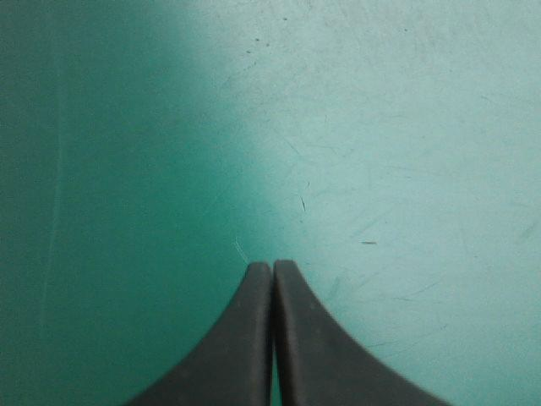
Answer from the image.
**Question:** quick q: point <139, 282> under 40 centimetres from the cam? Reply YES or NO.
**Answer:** YES

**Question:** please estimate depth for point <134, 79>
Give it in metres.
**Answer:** 0.342 metres

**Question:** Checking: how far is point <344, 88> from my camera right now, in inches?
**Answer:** 12.5 inches

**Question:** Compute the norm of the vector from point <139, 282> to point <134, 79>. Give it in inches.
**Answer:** 6.5 inches

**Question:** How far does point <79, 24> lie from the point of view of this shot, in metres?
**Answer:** 0.365 metres

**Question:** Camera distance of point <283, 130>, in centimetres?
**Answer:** 31.2 centimetres

